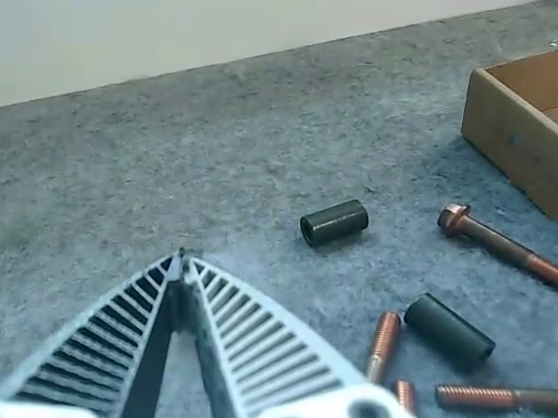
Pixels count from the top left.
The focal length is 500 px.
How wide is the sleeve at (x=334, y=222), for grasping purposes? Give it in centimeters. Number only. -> 1.7
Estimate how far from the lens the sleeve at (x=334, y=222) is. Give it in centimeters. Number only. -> 27.4
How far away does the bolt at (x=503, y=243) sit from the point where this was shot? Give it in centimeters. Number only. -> 25.7
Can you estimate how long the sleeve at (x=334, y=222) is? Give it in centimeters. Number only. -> 3.7
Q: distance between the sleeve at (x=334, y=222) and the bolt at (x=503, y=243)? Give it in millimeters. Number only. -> 85
